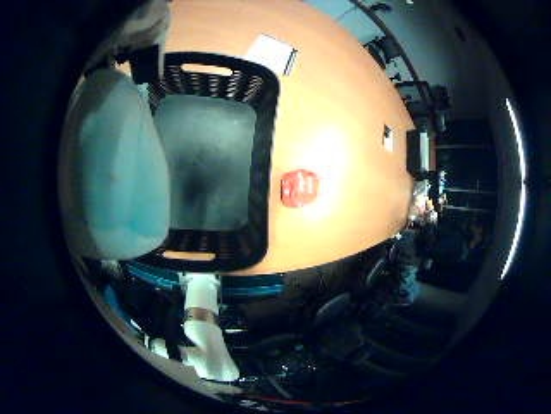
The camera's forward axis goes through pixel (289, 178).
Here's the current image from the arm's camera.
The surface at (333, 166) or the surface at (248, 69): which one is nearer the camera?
the surface at (248, 69)
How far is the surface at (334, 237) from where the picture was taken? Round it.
roughly 48 cm
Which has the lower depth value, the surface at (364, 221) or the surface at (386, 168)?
the surface at (364, 221)
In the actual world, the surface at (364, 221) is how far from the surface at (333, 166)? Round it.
roughly 37 cm
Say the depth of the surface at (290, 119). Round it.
roughly 37 cm
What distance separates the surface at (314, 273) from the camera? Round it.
roughly 145 cm
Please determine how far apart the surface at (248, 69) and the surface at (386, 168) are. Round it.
roughly 85 cm
